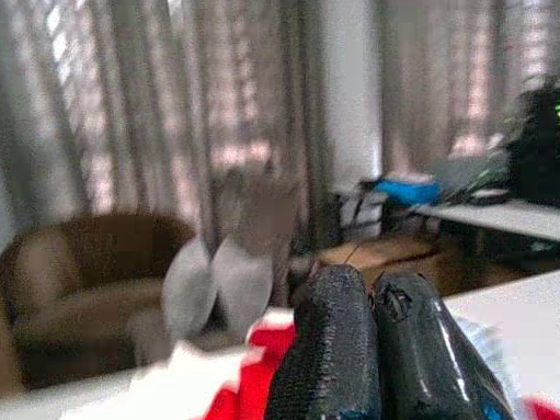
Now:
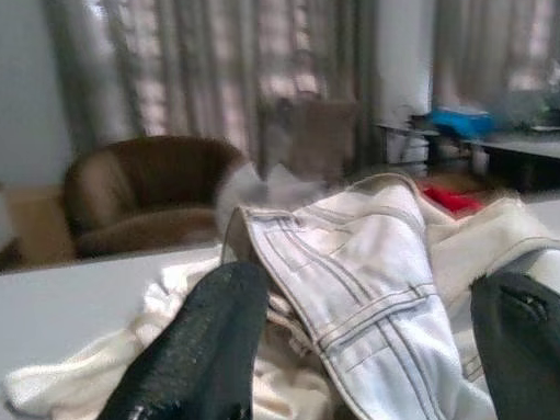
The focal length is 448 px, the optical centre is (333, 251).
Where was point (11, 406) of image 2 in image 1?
out of view
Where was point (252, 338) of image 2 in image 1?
on the gripper
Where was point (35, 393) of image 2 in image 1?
out of view
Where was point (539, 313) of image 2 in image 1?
on the gripper
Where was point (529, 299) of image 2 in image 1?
on the gripper
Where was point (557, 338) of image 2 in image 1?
on the gripper
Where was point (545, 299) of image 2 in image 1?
on the gripper
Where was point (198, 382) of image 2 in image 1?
on the gripper
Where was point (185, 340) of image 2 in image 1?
on the gripper
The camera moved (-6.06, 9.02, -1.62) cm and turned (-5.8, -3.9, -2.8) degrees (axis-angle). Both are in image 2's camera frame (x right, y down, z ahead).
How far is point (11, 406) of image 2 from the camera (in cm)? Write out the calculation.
In image 1: out of view, so can't triangulate
Depth ≈ 33.1 cm
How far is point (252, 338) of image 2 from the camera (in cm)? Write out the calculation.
In image 1: it moves with the camera, so can't triangulate
Depth ≈ 8.5 cm
